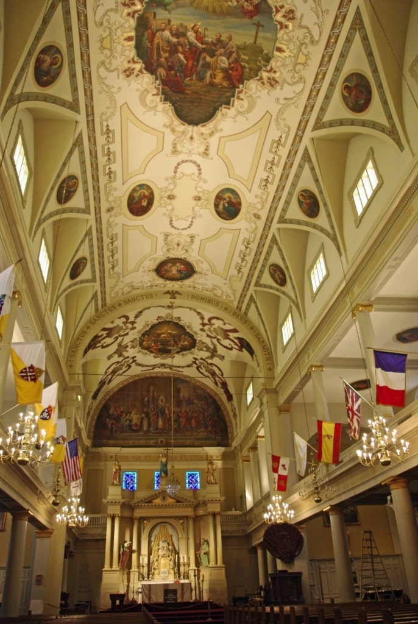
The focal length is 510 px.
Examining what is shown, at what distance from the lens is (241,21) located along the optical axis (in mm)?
13148

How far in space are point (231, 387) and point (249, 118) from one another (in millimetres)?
18662

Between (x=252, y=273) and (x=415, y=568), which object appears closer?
(x=415, y=568)

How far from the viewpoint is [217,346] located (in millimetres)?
28234

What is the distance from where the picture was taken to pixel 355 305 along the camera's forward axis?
50.2ft

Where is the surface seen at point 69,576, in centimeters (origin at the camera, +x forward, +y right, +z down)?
(2728, -743, 1406)

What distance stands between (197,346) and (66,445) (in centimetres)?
1365

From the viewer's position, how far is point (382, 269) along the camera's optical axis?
45.4ft

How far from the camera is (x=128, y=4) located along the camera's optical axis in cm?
1257

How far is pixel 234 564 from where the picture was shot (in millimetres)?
28656

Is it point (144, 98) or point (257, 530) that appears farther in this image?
point (257, 530)

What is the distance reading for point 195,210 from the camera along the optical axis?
19.7m

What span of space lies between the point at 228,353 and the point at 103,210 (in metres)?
12.4

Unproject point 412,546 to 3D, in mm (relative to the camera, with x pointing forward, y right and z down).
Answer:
(12203, 4842, 5566)

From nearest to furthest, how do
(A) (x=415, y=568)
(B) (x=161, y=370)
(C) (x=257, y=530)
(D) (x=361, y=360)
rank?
1. (A) (x=415, y=568)
2. (D) (x=361, y=360)
3. (C) (x=257, y=530)
4. (B) (x=161, y=370)

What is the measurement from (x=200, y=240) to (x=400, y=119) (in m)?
9.97

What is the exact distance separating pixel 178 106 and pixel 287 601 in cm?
1687

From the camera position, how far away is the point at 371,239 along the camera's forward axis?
1401 cm

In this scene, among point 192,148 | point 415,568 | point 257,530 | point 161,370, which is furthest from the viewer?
point 161,370

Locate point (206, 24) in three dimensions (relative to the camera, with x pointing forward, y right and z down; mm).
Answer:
(13273, -71, -7424)

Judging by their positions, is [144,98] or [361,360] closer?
[144,98]

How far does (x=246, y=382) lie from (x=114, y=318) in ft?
32.8

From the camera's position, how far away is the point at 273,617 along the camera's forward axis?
8.07 m
